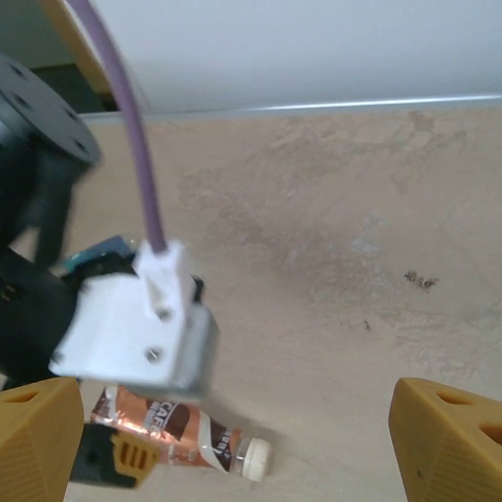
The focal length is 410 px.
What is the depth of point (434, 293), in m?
0.410
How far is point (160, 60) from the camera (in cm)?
75.1
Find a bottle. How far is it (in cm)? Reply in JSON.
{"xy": [187, 436], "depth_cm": 35.4}
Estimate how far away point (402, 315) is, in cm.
40.7
